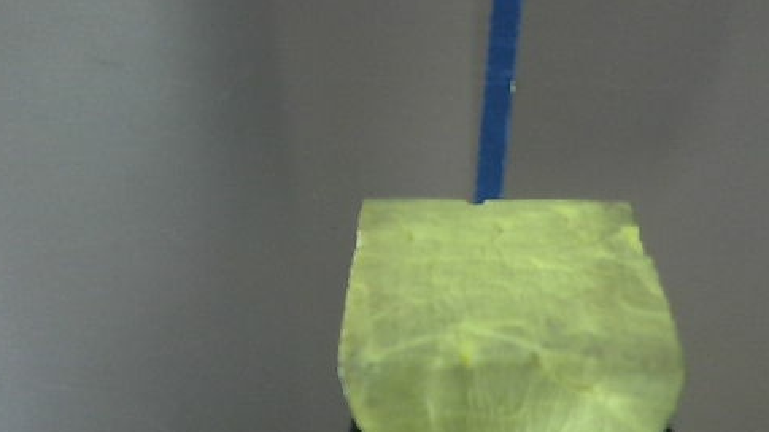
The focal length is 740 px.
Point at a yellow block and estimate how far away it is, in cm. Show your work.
Position in the image: (504, 354)
Edge pixels: (339, 371), (683, 371)
Size in the image = 683 - 339 = 344 px
Actual size ≈ 5.9 cm
Distance = focal length * actual size / size in the image = 740 * 5.9 / 344 = 12.7 cm
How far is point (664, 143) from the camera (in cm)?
26.2
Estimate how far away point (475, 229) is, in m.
0.160
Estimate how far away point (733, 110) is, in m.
0.259
